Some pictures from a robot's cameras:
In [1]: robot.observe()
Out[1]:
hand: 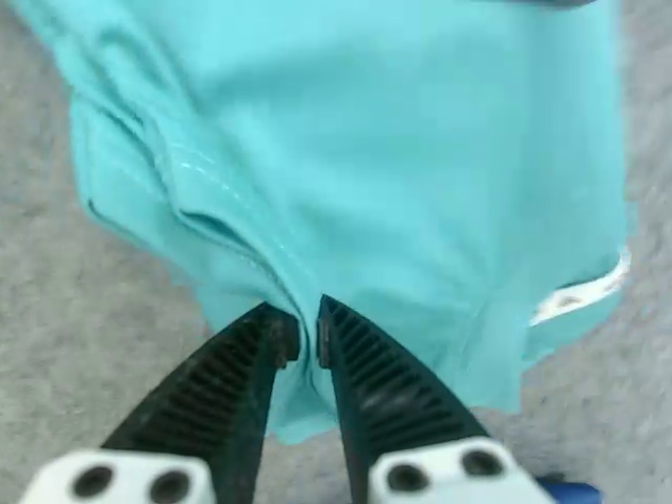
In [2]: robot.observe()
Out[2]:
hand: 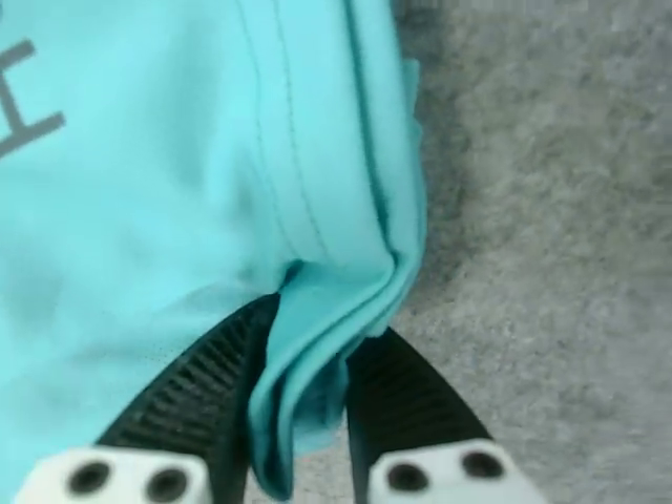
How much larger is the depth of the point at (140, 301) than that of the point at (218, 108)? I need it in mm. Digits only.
22
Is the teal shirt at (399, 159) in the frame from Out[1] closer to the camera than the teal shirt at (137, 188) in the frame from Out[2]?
Nope
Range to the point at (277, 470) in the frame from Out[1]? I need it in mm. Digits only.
209
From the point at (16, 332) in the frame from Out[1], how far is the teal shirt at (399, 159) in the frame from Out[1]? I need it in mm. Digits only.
146
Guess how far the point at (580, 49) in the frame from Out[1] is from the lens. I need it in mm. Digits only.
140
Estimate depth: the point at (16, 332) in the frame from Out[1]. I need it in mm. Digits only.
170
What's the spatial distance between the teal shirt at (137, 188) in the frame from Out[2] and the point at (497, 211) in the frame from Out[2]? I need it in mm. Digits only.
82
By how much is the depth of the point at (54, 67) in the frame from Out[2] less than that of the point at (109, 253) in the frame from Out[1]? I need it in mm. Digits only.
63
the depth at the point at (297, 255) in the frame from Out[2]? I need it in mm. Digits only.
112
